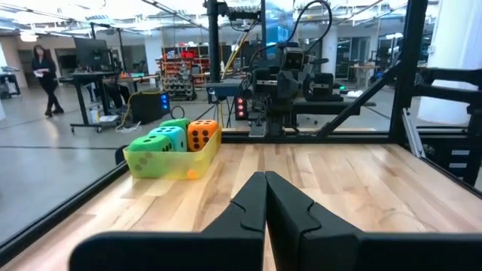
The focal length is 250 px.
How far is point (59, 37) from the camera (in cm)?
522.7
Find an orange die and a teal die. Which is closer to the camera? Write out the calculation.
Orange die: pixel (203, 128), depth ≈ 68.8 cm
Teal die: pixel (173, 132), depth ≈ 61.9 cm
Comparison: 61.9 < 68.8
Closer to the camera: teal die
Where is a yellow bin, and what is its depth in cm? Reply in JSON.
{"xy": [178, 165], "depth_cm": 53.5}
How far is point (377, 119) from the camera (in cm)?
325.8
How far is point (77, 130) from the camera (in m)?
4.319
